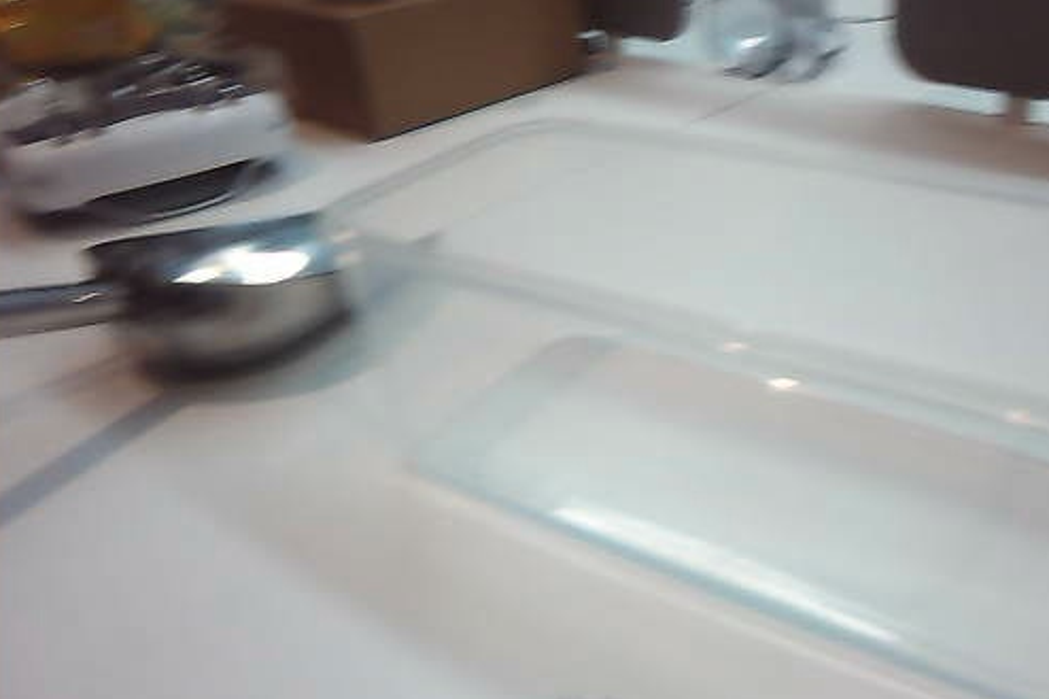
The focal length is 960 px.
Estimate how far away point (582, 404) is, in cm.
41.2
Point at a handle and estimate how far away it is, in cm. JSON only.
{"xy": [35, 309], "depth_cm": 37.4}
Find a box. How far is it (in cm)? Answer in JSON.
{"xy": [385, 69], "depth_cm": 71.4}
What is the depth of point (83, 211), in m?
0.628
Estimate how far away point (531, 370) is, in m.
0.438
